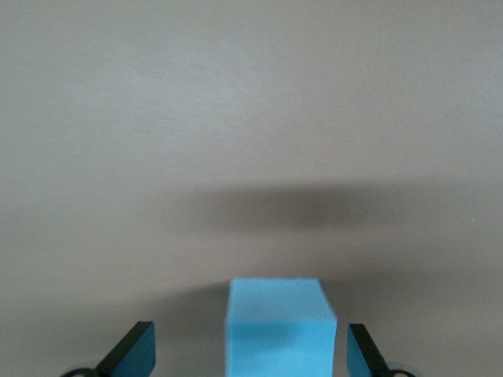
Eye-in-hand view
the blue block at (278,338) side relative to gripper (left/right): Right.
